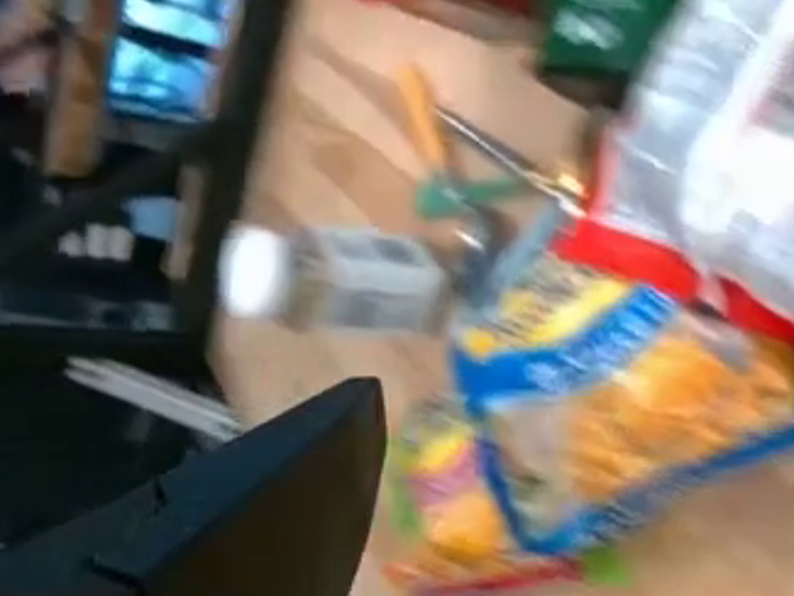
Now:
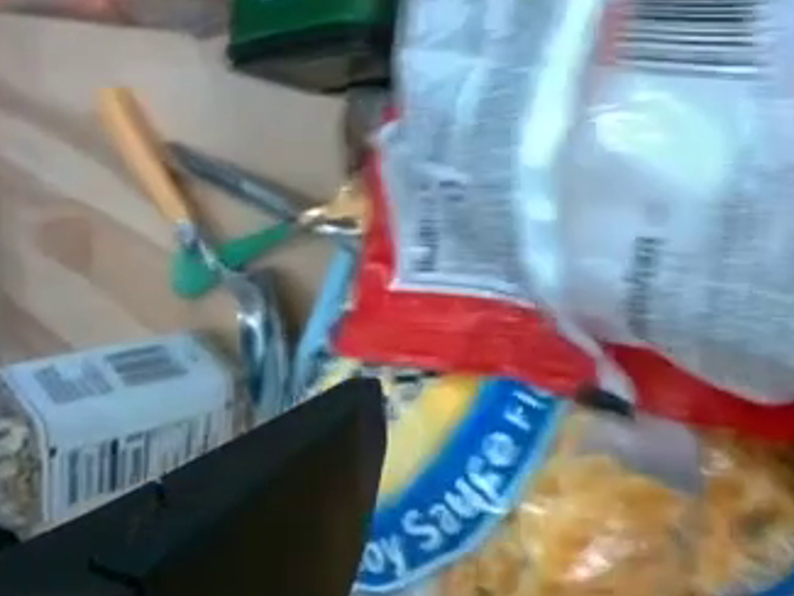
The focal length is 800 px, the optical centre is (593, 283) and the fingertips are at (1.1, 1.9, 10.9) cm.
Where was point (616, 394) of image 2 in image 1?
[710, 303]
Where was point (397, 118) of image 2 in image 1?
[631, 126]
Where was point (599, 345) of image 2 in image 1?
[710, 273]
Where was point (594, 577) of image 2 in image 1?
[669, 409]
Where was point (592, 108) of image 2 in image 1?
[739, 144]
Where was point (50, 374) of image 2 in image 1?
[336, 238]
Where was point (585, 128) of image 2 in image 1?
[733, 153]
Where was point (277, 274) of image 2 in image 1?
[495, 214]
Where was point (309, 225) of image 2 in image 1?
[531, 182]
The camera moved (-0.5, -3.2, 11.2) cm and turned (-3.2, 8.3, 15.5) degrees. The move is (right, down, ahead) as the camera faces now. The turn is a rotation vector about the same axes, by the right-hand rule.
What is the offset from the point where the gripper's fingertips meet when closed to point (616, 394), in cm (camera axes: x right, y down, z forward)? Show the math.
Match in image 1: (710, 303)
Lens distortion: small
Without the rotation = (710, 303) rotated by (3.2, -8.3, -15.5) degrees = (590, 243)
Parallax in y = 243 - 394 = -151 px
Pixels from centre = 243 - 283 = -40 px
Depth = (focal length * move down - pixels from centre * move ahead) / parallax = (800 * (-3.2) - (-40) * 11.2) / (-151) = (-2560 - (-448)) / (-151) = -2112 / (-151) = 14.0 cm
Right of the camera = (x - centre x) * depth / focal length = (616 - 593) * 14.0 / 800 = 0.4 cm
Down from the camera = (y - centre y) * depth / focal length = (394 - 283) * 14.0 / 800 = 1.9 cm
From the fingertips = (right, down, depth) - fingertips = (0.4, 1.9, 14.0) - (1.1, 1.9, 10.9) = (-0.7, 0.0, 3.1) cm
Between the fingers? no
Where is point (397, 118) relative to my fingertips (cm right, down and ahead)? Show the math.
Match in image 1: (631, 126)
Lens distortion: small
Without the rotation = (631, 126) rotated by (3.2, -8.3, -15.5) degrees = (465, 89)
Parallax in x = 465 - 397 = 68 px
Pixels from centre = 465 - 593 = -128 px
Depth = (focal length * move right - pixels from centre * move ahead) / parallax = (800 * (-0.5) - (-128) * 11.2) / 68 = (-400 - (-1433.6)) / 68 = 1033.6 / 68 = 15.2 cm
Right of the camera = (x - centre x) * depth / focal length = (397 - 593) * 15.2 / 800 = -3.7 cm
Down from the camera = (y - centre y) * depth / focal length = (118 - 283) * 15.2 / 800 = -3.1 cm
From the fingertips = (right, down, depth) - fingertips = (-3.7, -3.1, 15.2) - (1.1, 1.9, 10.9) = (-4.8, -5.0, 4.3) cm
Between the fingers? no
